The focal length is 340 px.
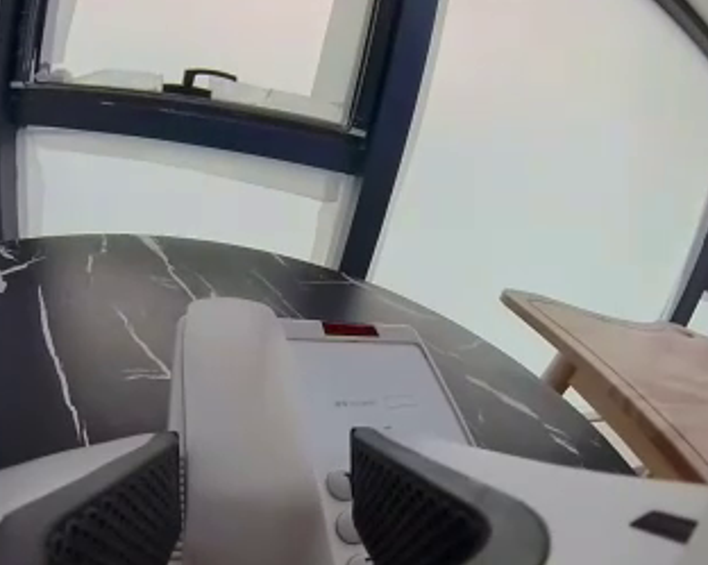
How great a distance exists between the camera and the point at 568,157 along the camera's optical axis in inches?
37.82

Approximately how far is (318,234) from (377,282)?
8.81 inches

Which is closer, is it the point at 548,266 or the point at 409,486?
the point at 409,486

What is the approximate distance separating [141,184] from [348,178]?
1.658 feet

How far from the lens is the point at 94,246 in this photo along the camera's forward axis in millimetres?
358

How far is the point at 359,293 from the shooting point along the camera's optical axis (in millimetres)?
464

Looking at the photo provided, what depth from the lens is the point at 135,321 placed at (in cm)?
25.9

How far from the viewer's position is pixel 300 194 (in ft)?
2.655

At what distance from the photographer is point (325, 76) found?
0.728 m

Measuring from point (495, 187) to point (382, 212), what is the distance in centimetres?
38.3

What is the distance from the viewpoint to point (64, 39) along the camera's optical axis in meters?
0.508

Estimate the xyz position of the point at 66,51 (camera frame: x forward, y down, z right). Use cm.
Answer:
(52.3, -56.0, -65.0)

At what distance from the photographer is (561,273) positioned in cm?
113.4

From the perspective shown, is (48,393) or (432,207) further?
(432,207)

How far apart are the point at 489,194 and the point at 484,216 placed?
6.4cm

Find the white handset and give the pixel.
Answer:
[246, 557]

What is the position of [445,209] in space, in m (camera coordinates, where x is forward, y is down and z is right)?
(0.931, -0.193, 0.252)
